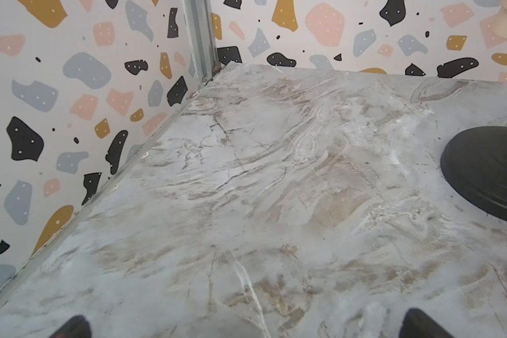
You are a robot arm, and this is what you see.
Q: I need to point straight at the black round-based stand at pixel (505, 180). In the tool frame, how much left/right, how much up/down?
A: right by 21.4 cm and down by 4.3 cm
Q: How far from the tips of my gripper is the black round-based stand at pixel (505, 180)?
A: approx. 26.8 cm
